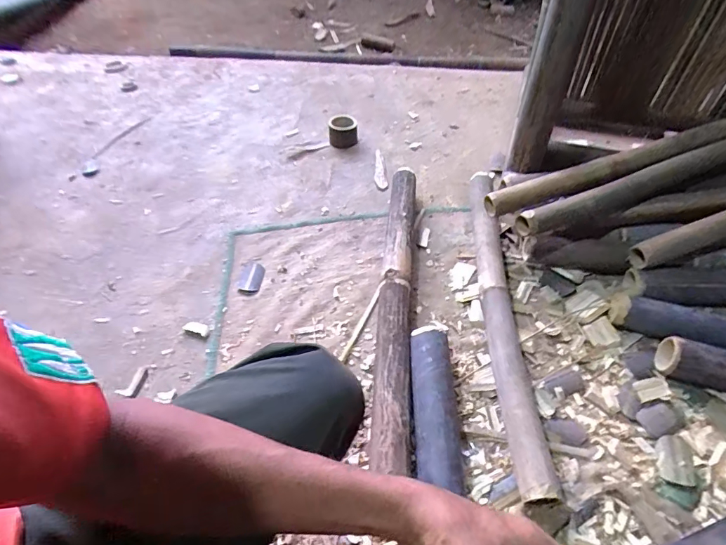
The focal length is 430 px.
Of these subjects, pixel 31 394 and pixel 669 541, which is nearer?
pixel 31 394

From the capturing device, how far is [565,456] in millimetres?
598

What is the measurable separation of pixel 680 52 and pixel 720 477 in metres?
0.787

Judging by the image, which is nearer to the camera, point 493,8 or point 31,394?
point 31,394

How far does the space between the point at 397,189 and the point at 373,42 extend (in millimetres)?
1190

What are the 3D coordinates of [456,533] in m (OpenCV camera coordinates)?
(0.066, 0.186, 0.308)

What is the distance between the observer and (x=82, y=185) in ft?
3.352

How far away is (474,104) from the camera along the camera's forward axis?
1.209 m

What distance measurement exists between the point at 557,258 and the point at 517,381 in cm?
28.9

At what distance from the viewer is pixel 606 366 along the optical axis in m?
0.684

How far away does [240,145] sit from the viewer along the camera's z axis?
112.4cm

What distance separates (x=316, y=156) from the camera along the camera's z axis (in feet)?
3.574

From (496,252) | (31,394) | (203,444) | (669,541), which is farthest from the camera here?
(496,252)

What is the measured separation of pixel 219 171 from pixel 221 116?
0.225 metres

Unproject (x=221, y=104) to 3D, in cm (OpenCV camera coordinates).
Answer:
(-40.2, -47.7, 122.5)

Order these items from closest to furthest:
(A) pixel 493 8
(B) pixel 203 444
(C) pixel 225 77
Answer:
(B) pixel 203 444
(C) pixel 225 77
(A) pixel 493 8

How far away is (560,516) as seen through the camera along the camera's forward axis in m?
0.539

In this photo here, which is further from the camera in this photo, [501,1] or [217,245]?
[501,1]

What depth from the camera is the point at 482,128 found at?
3.714 feet

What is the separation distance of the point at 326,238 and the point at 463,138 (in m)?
0.473

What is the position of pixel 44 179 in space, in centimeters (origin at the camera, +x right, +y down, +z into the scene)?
(-78.4, -22.9, 106.2)

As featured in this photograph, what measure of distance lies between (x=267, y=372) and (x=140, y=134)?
3.151 feet

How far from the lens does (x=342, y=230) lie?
918 mm
